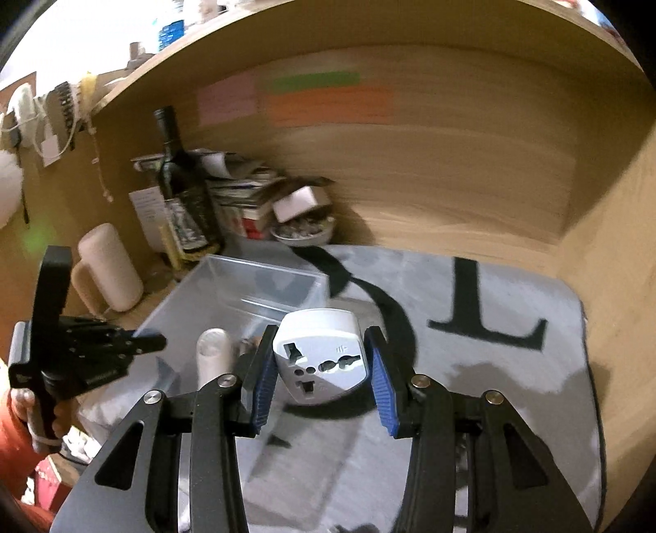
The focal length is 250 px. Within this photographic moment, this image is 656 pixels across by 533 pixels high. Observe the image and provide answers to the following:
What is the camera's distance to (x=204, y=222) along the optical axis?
1.141 feet

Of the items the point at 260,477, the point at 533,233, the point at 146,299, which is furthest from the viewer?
the point at 146,299

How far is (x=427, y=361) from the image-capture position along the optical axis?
242 mm

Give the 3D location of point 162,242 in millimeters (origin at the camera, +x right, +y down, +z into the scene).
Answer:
(-329, -61, 450)

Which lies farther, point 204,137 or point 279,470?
point 204,137

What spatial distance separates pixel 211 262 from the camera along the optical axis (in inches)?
11.96

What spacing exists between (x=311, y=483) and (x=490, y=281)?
339 mm

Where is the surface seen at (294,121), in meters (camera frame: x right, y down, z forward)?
(-0.044, -0.257, 0.375)

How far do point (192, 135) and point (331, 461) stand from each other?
2.021 ft

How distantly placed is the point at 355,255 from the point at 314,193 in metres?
0.116

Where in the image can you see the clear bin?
(230, 287)

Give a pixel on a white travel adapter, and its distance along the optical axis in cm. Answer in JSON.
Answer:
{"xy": [318, 354], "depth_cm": 9.9}

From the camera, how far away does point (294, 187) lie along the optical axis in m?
0.385

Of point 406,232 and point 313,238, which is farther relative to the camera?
point 406,232

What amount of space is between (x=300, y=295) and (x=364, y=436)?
6.51 inches

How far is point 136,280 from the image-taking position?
373 millimetres

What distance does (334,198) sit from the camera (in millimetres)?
440

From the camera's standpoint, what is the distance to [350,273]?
36.7 centimetres

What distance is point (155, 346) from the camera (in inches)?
8.36
